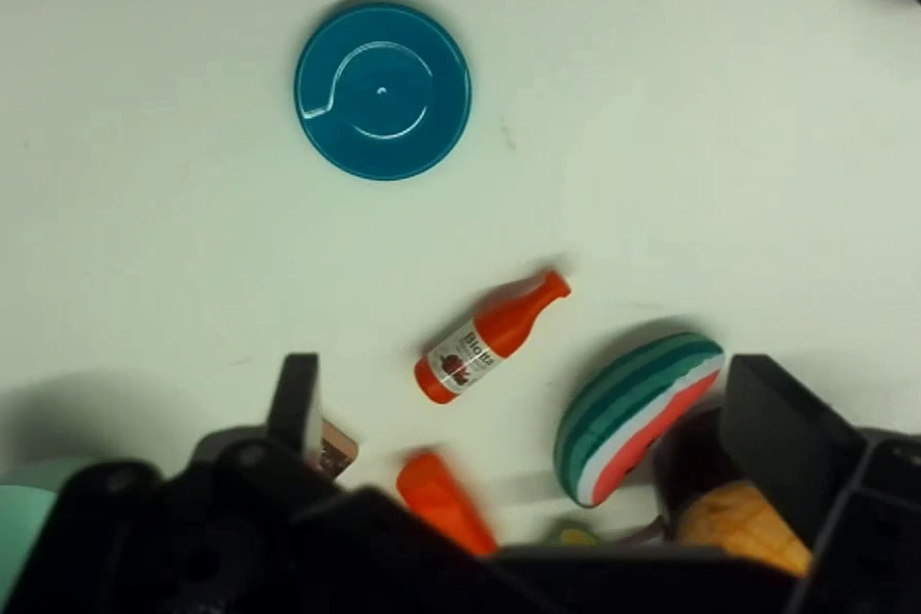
> Which side of the watermelon slice seen at (632, 417), left or right in the camera view, faces away from the red bottle seen at (489, 340)?
Right.
> If a cloth were dragged sideways across the view toward the left, which would be the final one it met, the watermelon slice seen at (632, 417) or the blue disc seen at (383, 92)?
The blue disc.
